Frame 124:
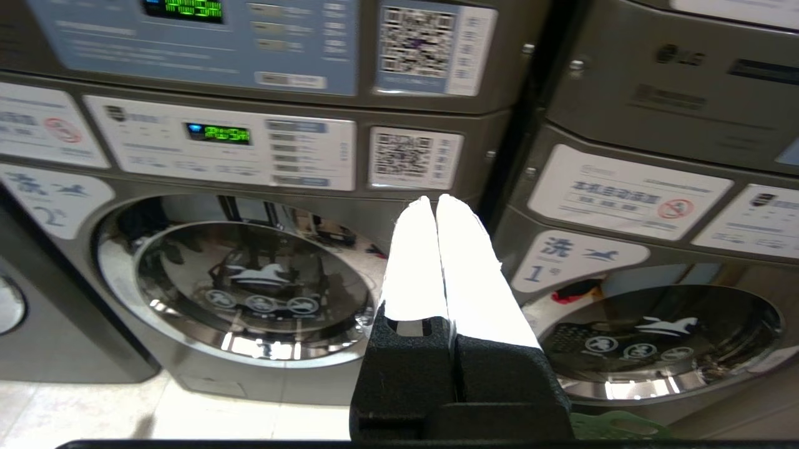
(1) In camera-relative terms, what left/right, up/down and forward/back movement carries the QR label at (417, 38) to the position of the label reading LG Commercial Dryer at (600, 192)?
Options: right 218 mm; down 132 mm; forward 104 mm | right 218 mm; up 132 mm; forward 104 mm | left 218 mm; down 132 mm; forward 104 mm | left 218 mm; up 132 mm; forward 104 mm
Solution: right 218 mm; down 132 mm; forward 104 mm
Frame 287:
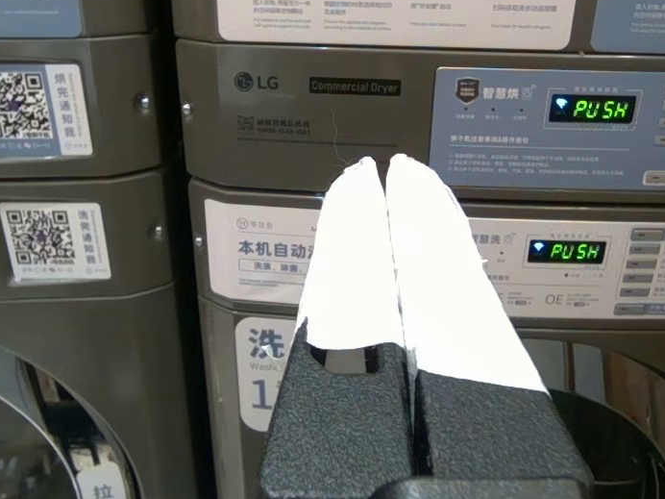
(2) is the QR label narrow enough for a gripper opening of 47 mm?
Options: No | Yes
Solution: No
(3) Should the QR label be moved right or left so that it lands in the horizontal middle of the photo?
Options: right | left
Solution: right
